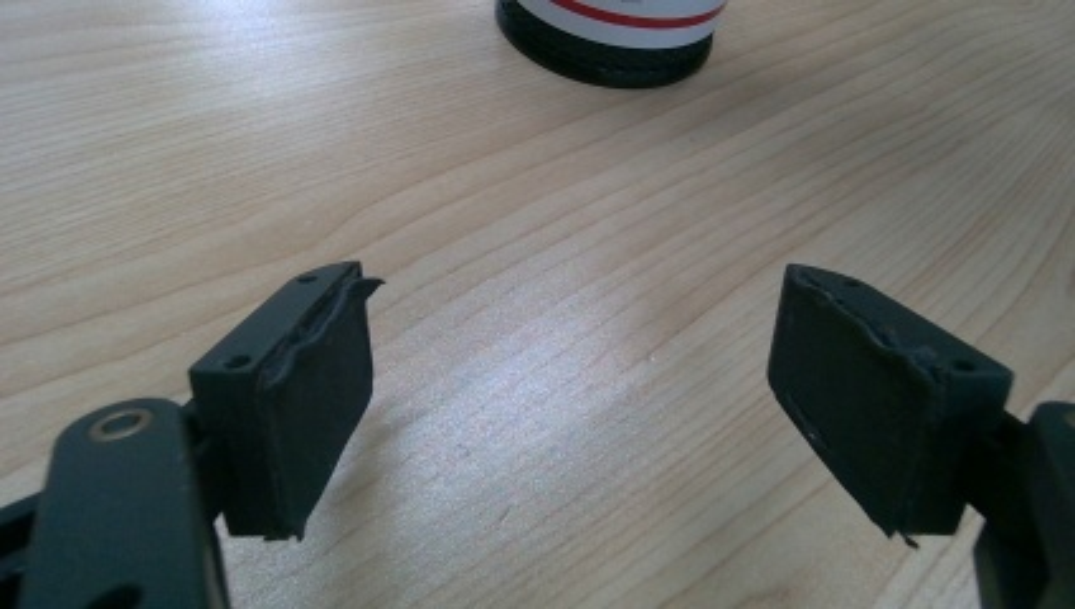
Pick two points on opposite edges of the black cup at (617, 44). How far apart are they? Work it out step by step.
True size ≈ 7.1 cm
Opposite edges: (513, 44), (711, 44)
Size in the image = 711 − 513 = 198 px
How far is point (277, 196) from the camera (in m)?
0.146
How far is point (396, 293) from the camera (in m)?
0.136
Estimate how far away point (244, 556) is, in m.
0.102
